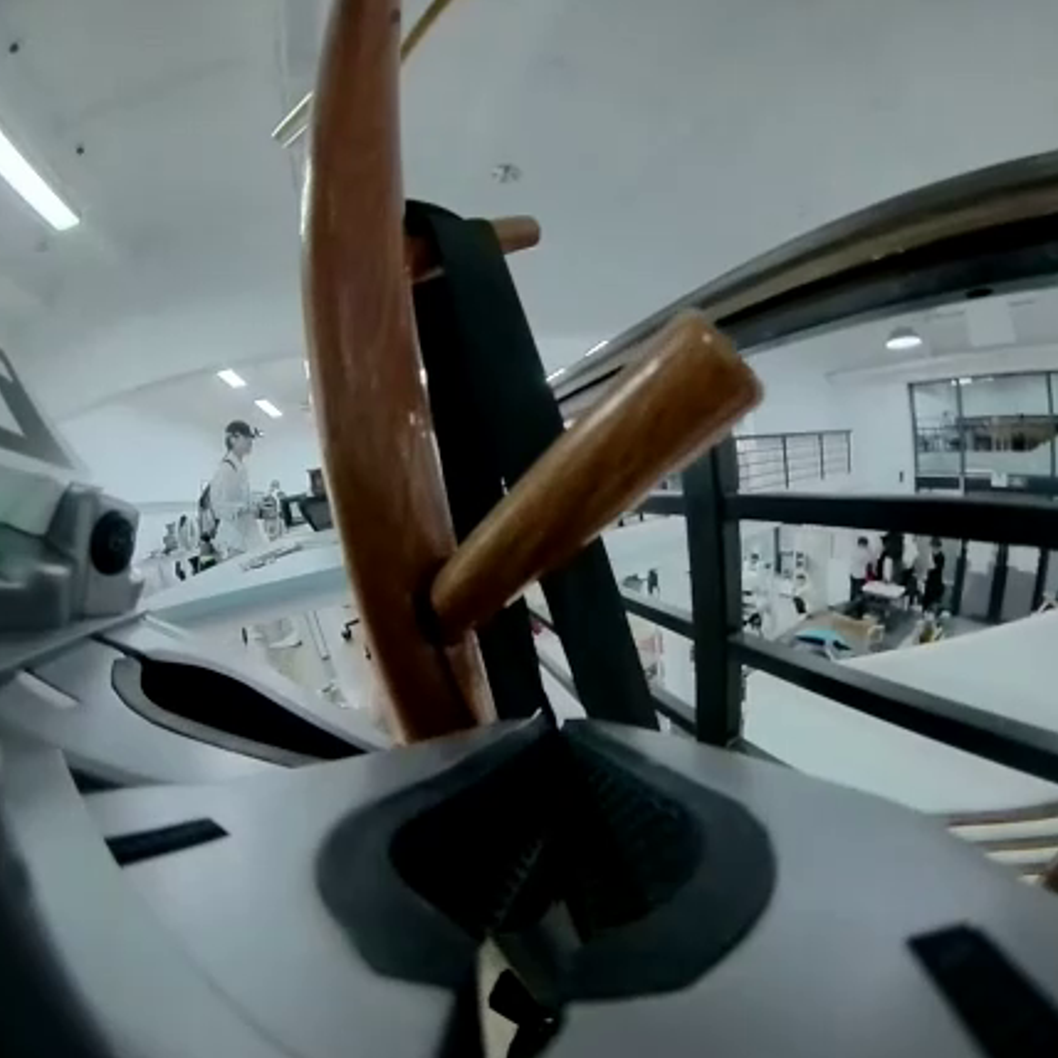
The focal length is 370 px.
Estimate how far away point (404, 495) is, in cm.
9.0
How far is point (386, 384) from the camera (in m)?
0.085
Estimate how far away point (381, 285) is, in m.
0.082
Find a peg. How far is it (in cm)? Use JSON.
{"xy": [582, 470], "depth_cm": 5.8}
